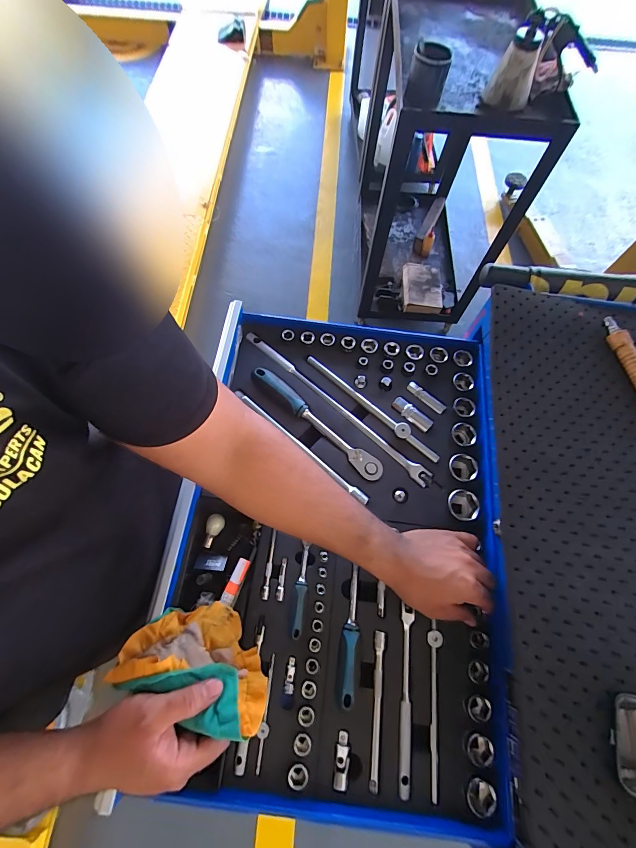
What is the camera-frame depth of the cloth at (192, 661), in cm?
36.4
